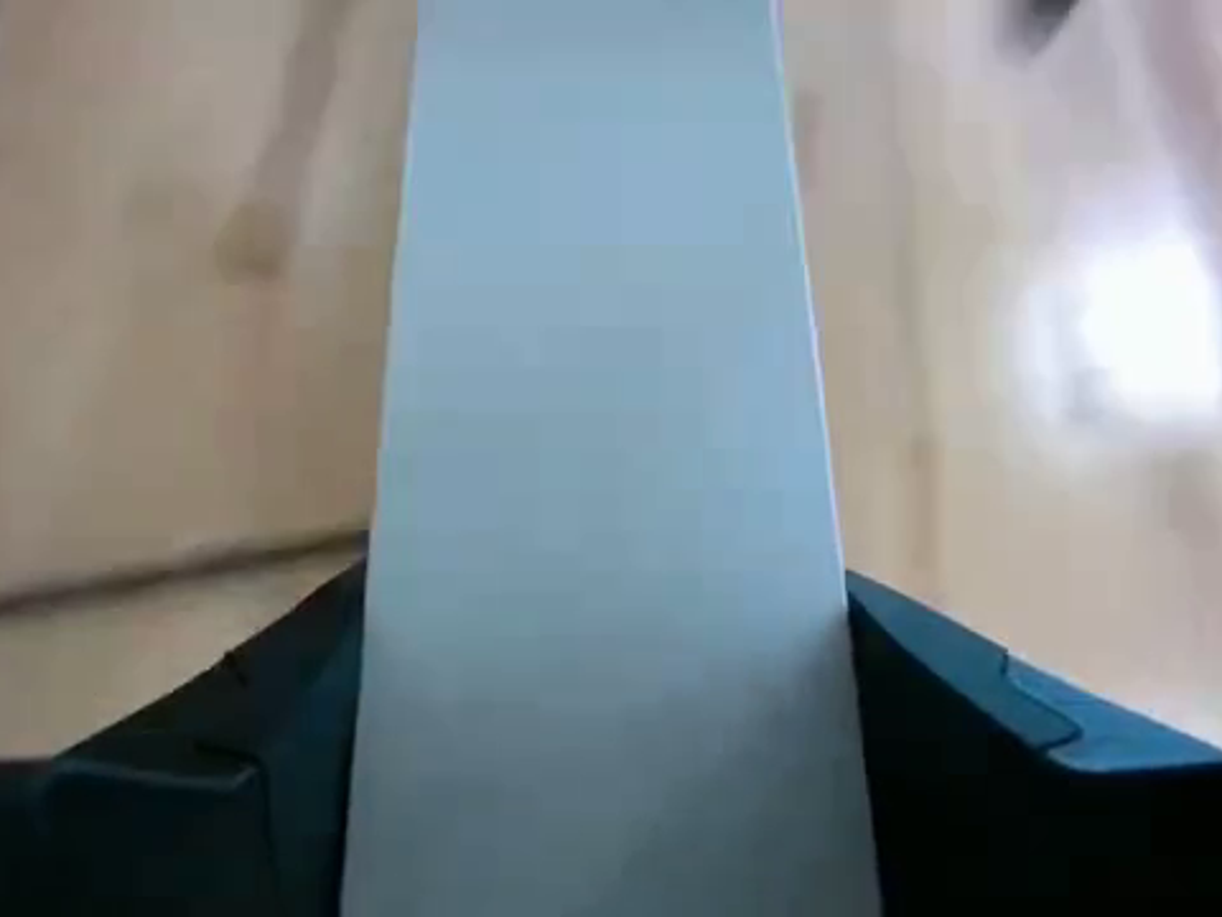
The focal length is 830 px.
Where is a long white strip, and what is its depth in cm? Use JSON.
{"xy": [609, 760], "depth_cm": 7.5}
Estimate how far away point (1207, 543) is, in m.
0.23
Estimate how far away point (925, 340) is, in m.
0.24
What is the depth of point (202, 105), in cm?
23.0
